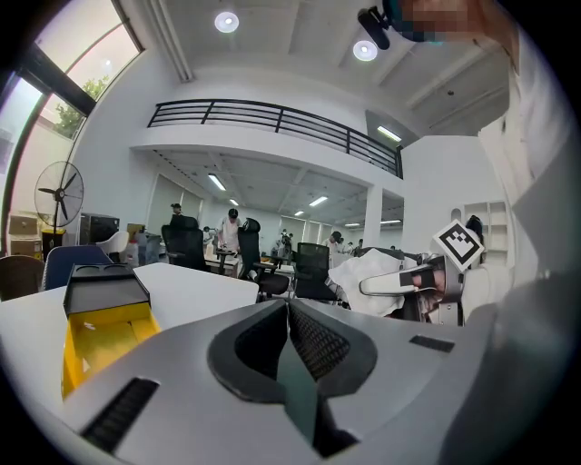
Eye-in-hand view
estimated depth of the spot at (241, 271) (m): 1.4
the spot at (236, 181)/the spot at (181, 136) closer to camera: spot at (181, 136)
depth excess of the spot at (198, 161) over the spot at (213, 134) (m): 1.0
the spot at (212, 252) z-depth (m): 2.0
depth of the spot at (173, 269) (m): 0.6
